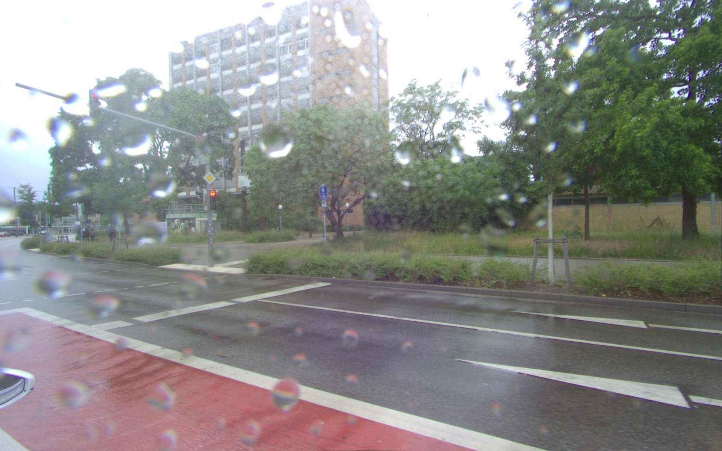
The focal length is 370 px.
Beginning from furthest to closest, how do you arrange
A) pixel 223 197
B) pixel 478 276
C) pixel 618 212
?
pixel 223 197
pixel 618 212
pixel 478 276

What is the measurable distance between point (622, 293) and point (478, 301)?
9.56 feet

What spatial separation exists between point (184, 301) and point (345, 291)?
3.67m

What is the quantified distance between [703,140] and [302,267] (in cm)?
1621

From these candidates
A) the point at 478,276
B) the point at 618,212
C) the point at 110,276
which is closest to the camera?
the point at 478,276

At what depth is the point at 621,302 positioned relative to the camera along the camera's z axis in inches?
285

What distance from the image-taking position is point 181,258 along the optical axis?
18.0 metres

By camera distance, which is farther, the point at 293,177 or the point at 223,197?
the point at 223,197

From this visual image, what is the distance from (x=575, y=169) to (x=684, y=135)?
10.4ft

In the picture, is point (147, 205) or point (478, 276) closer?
point (478, 276)

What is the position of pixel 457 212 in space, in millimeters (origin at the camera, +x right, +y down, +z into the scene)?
(5784, -1157, 22293)

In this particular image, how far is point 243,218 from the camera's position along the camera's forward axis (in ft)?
153

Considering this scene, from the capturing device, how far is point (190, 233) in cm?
3597

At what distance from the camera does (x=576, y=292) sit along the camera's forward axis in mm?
8014

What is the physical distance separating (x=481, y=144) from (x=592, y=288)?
3819 mm

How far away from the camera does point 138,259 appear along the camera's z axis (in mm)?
18939

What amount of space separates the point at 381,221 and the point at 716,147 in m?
20.1

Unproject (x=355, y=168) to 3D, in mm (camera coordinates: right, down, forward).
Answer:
(-369, -3884, 23463)

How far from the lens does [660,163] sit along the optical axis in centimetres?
1175

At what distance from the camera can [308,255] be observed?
41.9 feet

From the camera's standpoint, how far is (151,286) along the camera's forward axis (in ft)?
33.5

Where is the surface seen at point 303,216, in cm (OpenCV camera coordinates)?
(-744, -198, 4716)

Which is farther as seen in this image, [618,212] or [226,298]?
[618,212]
